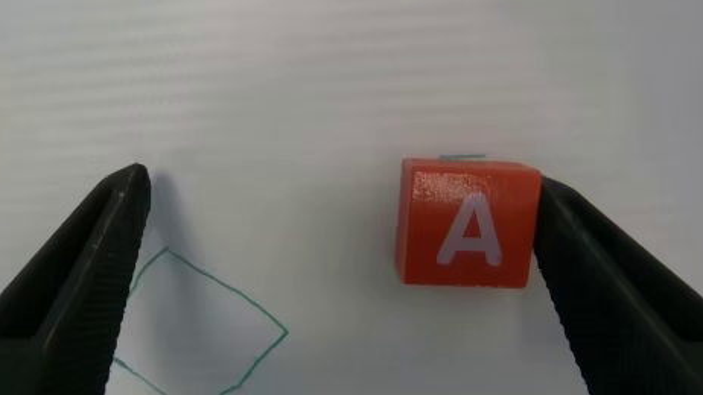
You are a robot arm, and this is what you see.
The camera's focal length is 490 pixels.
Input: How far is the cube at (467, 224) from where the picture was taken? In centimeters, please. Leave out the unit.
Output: 11.7
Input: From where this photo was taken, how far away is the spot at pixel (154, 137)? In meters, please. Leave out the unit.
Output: 0.125
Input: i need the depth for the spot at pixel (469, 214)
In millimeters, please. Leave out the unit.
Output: 117
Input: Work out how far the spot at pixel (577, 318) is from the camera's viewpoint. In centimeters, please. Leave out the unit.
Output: 10.3
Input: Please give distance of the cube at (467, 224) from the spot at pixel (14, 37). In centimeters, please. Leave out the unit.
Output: 12.3
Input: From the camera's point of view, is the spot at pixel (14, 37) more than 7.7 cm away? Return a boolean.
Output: True
